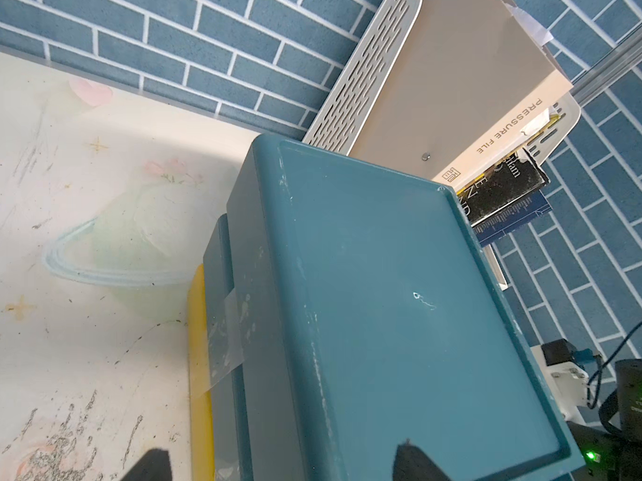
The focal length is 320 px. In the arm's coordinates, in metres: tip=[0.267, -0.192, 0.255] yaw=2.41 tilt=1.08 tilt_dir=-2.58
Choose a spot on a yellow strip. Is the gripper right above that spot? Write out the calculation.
Yellow strip: at (199, 368)
Going straight down, the gripper lands at: (156, 469)
Error right in the picture ≈ 0.016 m
Error up in the picture ≈ 0.073 m
Picture right, in the arm's axes = (cos(yaw), sin(yaw)) = (cos(2.41), sin(2.41)) = (-0.744, 0.668)
Picture up, in the arm's axes = (-sin(yaw), cos(yaw)) = (-0.668, -0.744)
Move = error right × picture right + error up × picture up = 0.016 × (-0.744, 0.668) + 0.073 × (-0.668, -0.744) = (-0.061, -0.044) m
New position = tip + move = (0.267, -0.192) + (-0.061, -0.044) = (0.206, -0.236) m
Distance to move = √((-0.061)² + (-0.044)²) = 0.075 m
Lined up (within 0.02 m)? 0.075 ≥ 0.02, so no
